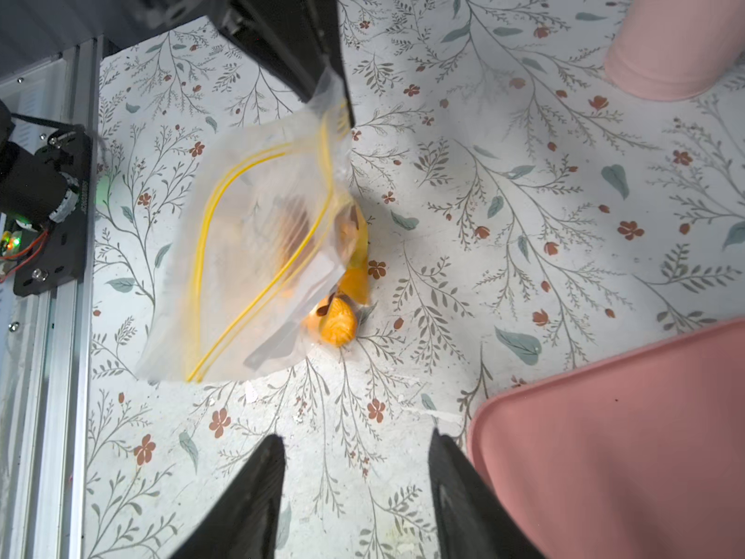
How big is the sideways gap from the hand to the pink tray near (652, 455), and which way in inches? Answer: Right: 6.9 inches.
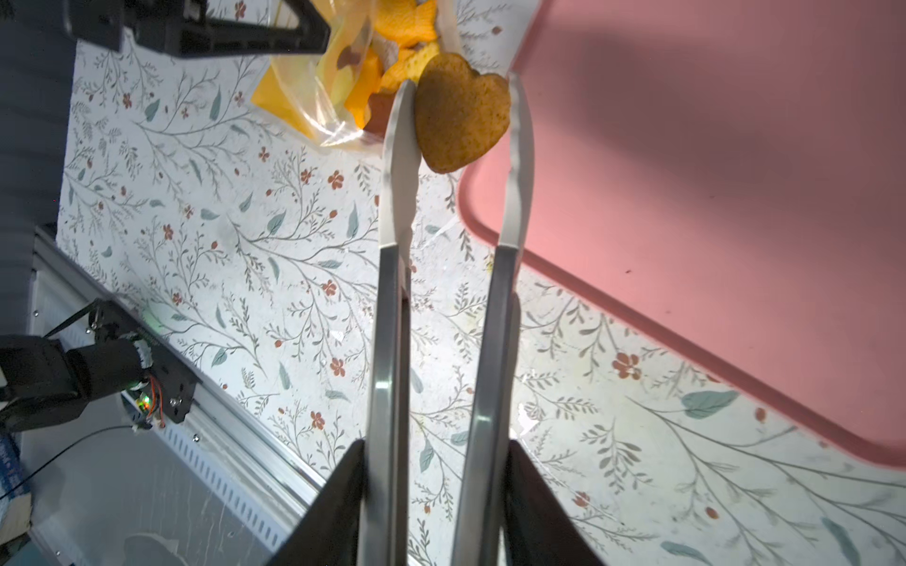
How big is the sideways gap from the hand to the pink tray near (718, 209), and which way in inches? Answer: Right: 6.7 inches.
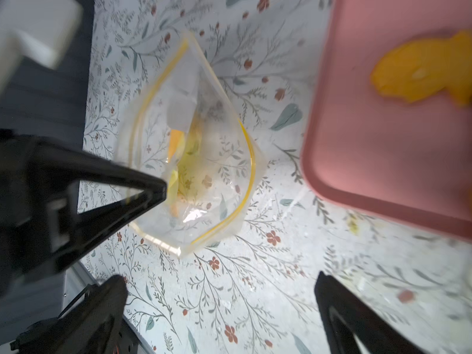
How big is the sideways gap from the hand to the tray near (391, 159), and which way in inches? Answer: Right: 4.8 inches.
